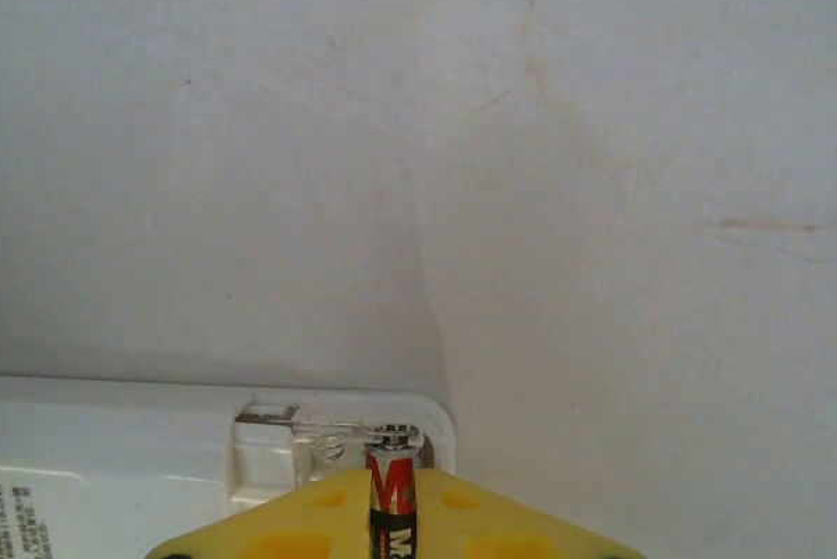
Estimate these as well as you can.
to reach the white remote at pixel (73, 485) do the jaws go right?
no
